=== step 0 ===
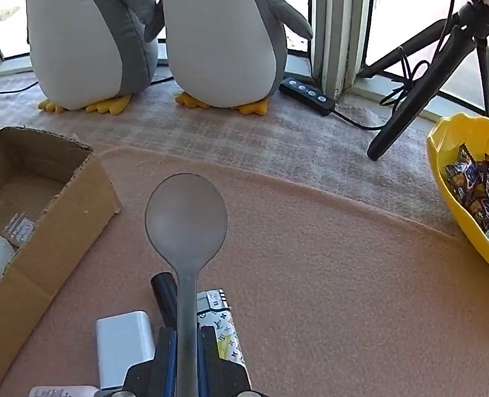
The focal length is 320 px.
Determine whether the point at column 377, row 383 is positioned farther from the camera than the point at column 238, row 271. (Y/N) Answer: N
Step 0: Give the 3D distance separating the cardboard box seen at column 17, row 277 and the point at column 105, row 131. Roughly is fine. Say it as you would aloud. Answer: two hundred eighteen millimetres
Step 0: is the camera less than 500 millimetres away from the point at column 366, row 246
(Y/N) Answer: Y
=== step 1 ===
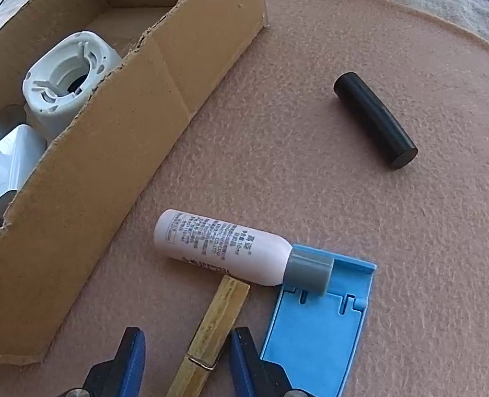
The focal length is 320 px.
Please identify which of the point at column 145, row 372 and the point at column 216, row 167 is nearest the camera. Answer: the point at column 145, row 372
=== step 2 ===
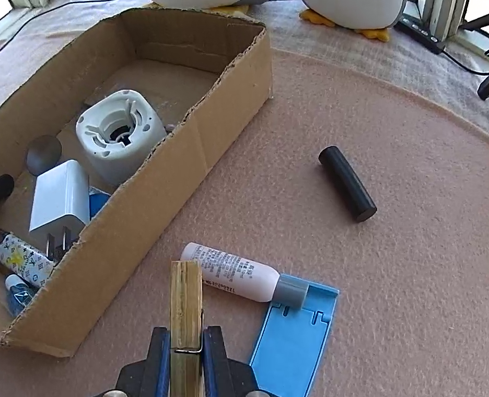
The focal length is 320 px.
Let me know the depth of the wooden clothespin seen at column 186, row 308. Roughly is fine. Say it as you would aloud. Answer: one hundred eleven millimetres
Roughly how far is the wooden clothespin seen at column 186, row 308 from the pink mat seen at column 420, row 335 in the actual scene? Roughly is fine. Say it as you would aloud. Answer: one hundred forty-one millimetres
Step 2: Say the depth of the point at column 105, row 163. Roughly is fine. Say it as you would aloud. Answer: one hundred seventy-eight millimetres
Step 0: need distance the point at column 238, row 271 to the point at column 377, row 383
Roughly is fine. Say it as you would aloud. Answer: one hundred twenty-five millimetres
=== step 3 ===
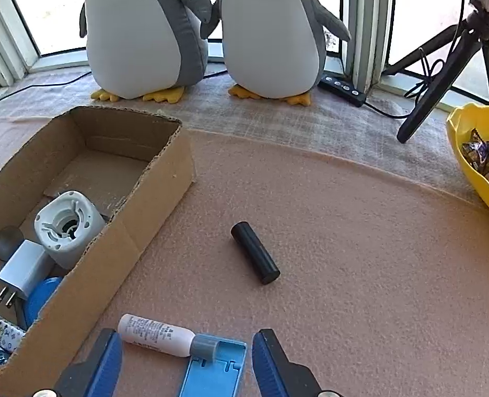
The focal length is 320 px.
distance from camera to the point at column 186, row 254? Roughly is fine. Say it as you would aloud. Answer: two hundred fifty-six millimetres
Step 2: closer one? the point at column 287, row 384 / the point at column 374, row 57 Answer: the point at column 287, row 384
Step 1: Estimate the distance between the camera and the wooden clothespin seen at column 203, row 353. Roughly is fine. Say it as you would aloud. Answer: one hundred twelve millimetres
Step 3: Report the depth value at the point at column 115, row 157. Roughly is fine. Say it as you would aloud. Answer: three hundred thirty-four millimetres
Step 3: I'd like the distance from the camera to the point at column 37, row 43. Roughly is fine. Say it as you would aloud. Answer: five hundred seventy millimetres
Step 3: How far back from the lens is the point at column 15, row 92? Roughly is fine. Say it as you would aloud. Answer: five hundred nine millimetres
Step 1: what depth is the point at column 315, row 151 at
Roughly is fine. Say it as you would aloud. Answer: one hundred fifty-two millimetres
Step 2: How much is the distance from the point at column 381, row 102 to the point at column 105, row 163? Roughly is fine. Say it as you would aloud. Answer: two hundred twenty-five millimetres
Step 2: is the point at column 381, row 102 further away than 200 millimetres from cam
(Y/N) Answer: Y
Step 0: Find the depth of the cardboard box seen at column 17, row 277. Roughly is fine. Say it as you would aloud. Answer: one hundred sixty-two millimetres
